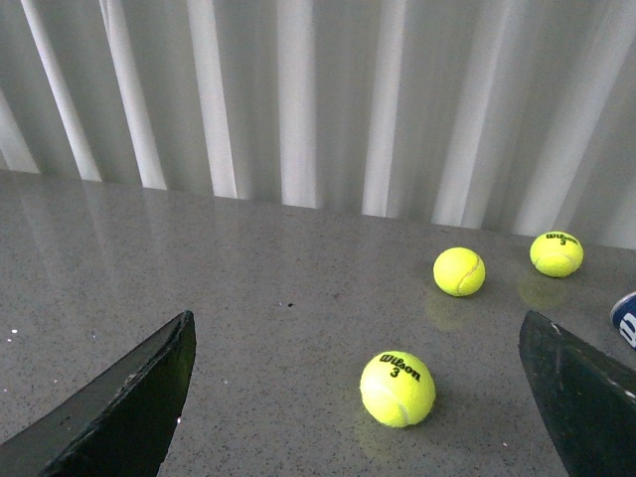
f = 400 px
Q: Give me the depth of the Wilson ball near (396, 382).
A: 14.0 inches
Q: From the end effector's own viewpoint, up or down to point at the Wilson ball near (396, 382)?
A: Down
Q: Which way is the Wilson ball near (396, 382) from the gripper, left or right?
A: Right
